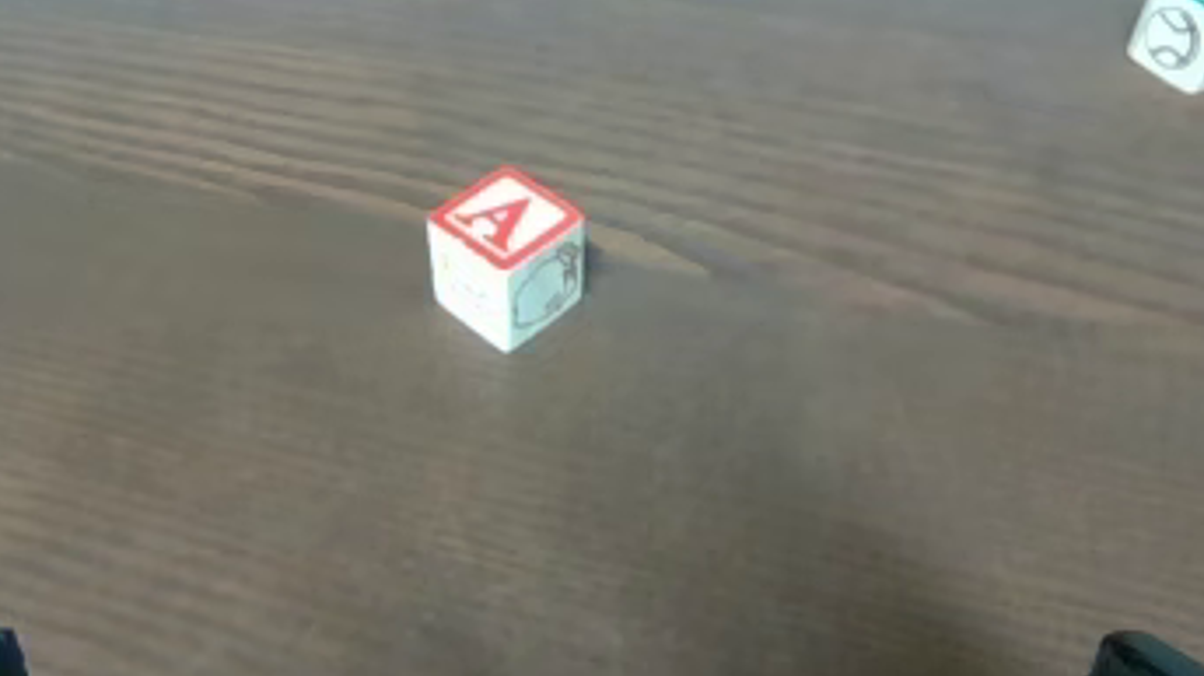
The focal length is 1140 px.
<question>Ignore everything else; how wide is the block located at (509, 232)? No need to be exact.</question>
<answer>~4 cm</answer>
